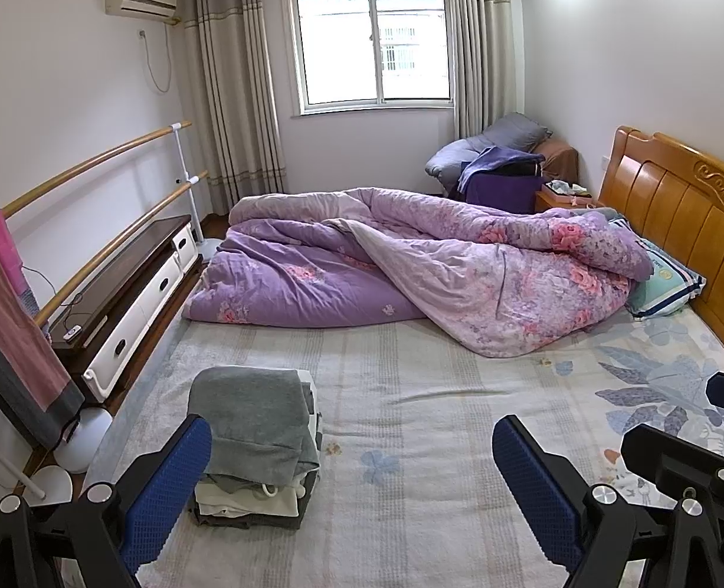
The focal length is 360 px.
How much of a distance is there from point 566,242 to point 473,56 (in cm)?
245.1

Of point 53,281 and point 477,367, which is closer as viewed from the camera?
point 477,367

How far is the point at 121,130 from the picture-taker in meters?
1.90

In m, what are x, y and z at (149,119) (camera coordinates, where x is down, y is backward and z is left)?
(-1.397, -2.226, 1.631)

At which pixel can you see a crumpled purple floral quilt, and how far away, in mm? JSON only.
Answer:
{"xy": [429, 268], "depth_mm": 1102}

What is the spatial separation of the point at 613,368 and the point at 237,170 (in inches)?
129.93

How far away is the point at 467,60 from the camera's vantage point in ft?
8.48

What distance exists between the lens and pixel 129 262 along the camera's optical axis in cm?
189.0

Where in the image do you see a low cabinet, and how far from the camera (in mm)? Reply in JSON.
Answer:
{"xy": [140, 304], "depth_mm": 1774}

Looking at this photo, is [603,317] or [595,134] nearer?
[603,317]

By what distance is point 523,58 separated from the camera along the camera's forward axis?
261.3 cm

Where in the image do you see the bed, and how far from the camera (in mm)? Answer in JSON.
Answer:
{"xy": [411, 528], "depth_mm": 584}

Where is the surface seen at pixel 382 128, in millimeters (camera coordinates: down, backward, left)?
(-1521, -3082, -196)

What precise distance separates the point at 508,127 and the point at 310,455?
2.91 meters

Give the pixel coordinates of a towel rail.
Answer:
[51,186]

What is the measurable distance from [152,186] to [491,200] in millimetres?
2472

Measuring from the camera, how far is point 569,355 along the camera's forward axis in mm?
934

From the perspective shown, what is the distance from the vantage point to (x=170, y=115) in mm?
2529

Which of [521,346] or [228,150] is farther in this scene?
[228,150]

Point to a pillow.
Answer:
[665, 286]

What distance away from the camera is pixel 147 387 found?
888 mm

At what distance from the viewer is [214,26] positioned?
7.627ft
